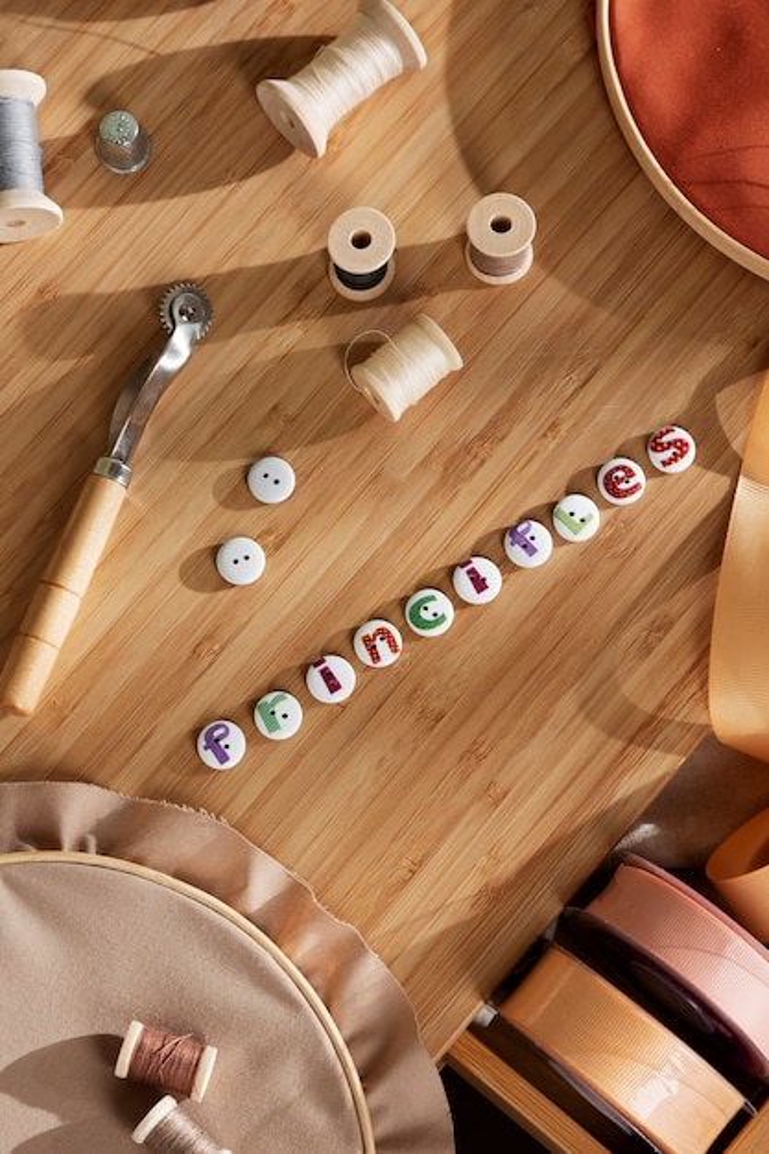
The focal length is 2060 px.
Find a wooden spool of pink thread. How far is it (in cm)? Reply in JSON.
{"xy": [166, 1060], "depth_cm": 60.3}
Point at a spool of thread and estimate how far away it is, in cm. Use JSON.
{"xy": [404, 365], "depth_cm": 61.9}
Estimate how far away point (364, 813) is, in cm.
63.2
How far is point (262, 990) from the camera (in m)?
0.619
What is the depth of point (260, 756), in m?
0.632
